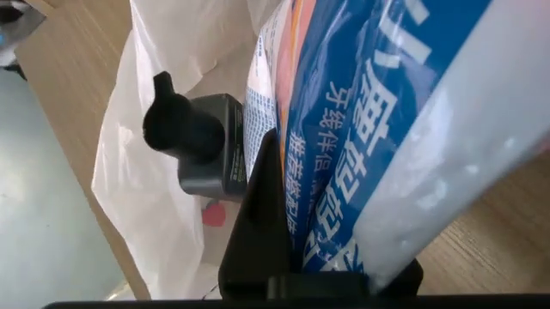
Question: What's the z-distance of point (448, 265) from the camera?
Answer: about 20.0 cm

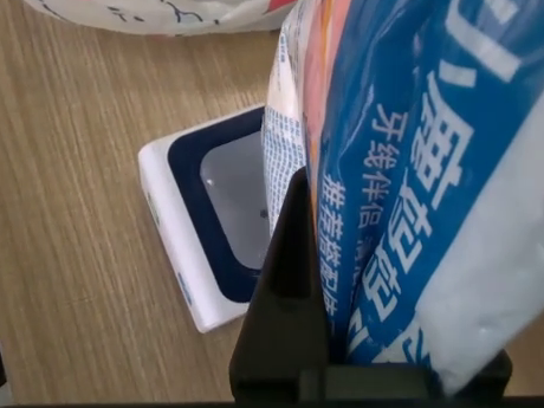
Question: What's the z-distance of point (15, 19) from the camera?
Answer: about 25.3 cm

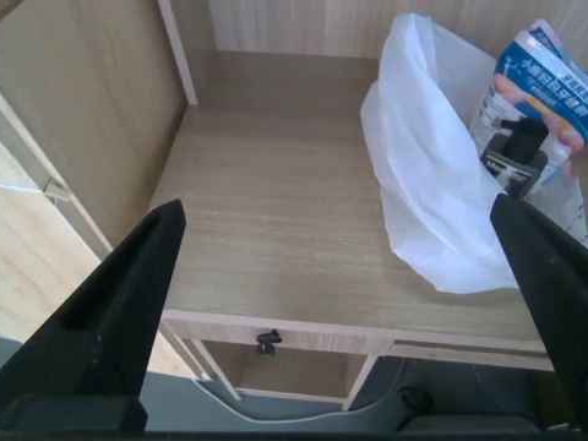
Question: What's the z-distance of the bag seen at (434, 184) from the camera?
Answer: about 42.4 cm

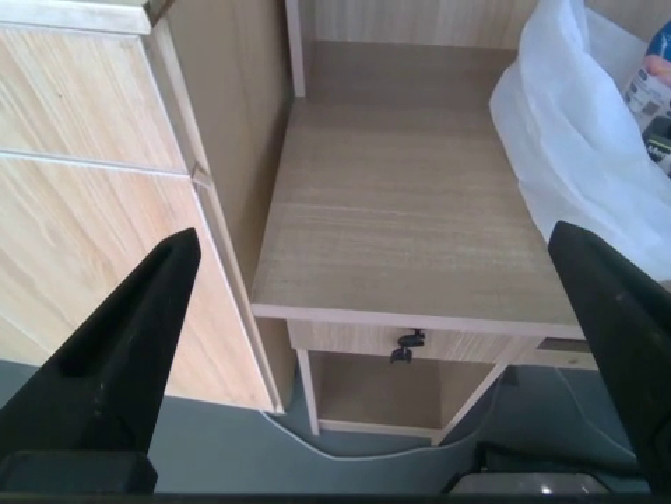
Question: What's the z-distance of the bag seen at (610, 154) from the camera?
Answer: about 46.2 cm

